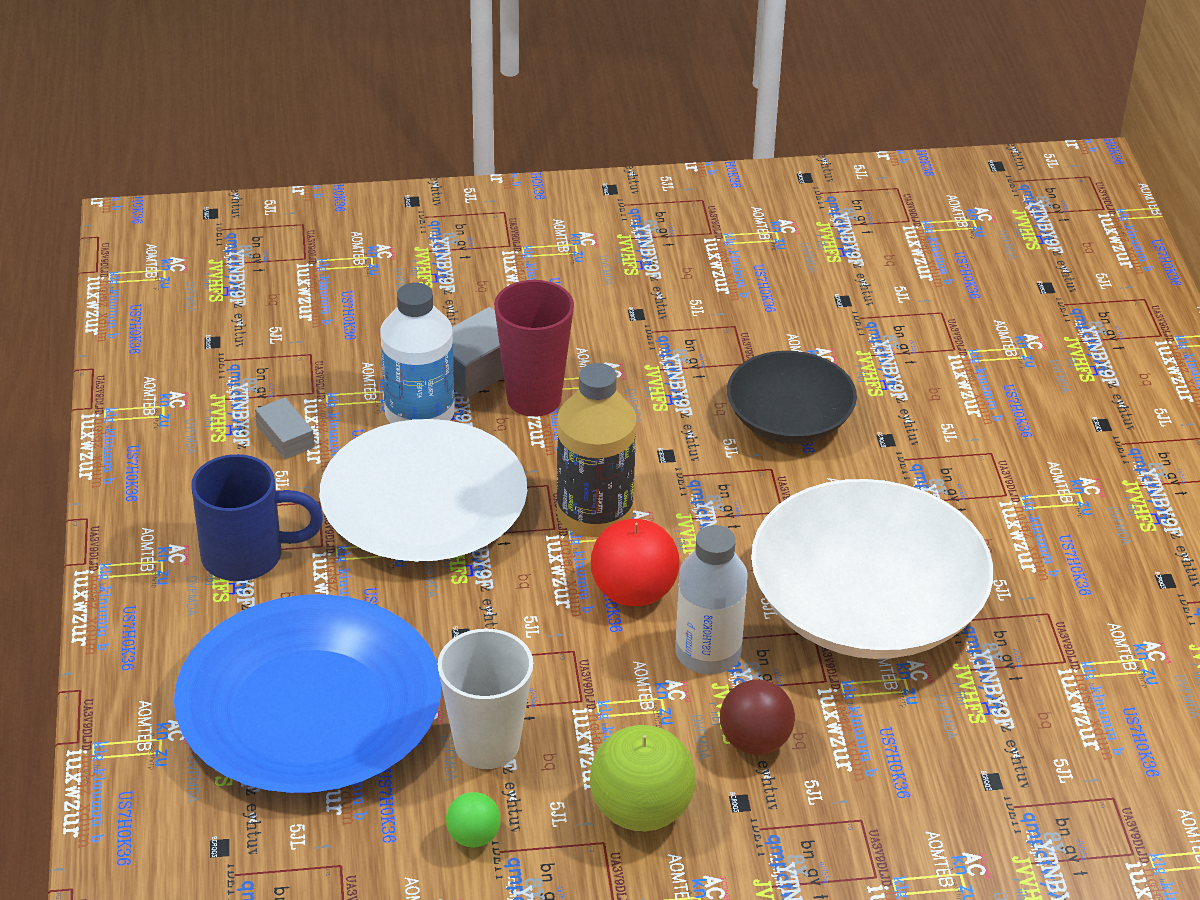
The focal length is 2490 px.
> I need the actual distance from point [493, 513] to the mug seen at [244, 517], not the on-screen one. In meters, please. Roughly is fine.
Approximately 0.2 metres
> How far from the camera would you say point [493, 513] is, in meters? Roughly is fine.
Approximately 2.1 metres
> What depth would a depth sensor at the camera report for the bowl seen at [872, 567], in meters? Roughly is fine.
Approximately 2.0 metres
